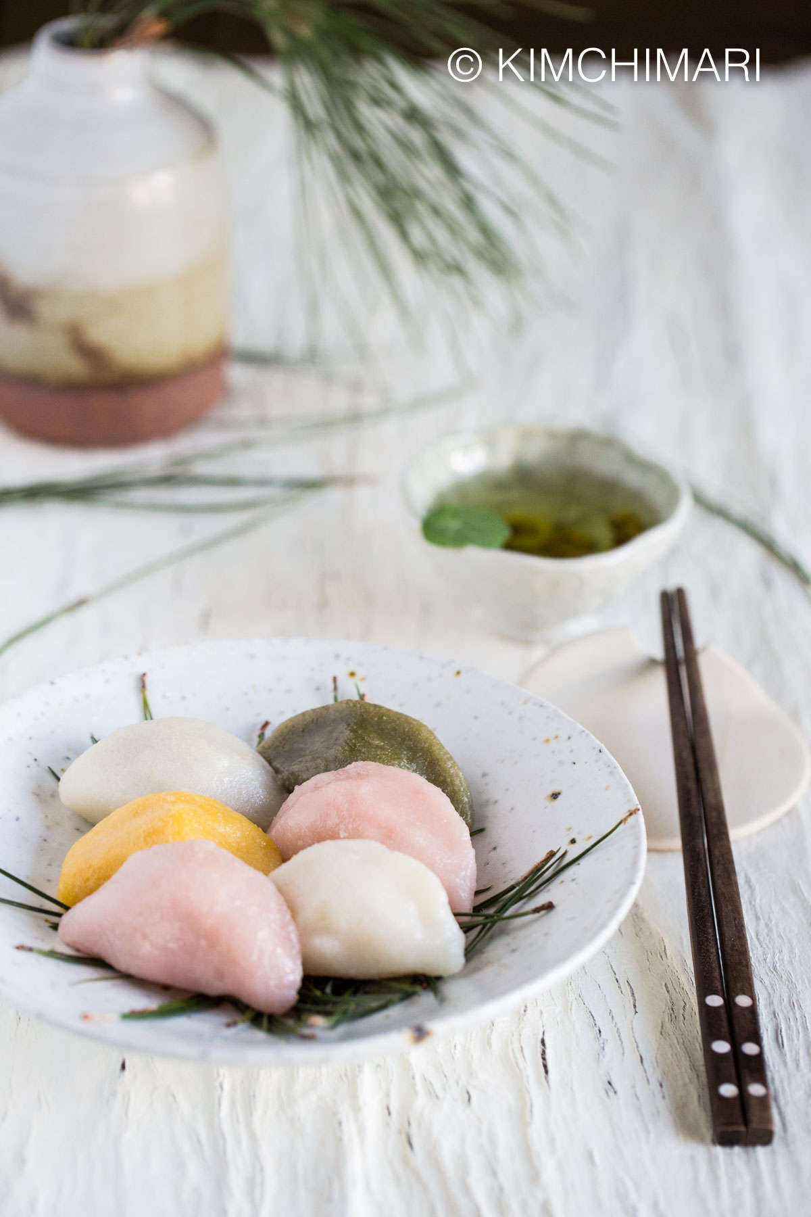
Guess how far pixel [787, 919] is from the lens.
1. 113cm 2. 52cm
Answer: 2. 52cm
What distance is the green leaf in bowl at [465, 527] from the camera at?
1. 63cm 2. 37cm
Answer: 1. 63cm
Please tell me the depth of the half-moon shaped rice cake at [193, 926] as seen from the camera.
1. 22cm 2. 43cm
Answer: 2. 43cm
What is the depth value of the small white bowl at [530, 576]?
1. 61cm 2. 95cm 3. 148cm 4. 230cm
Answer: 1. 61cm
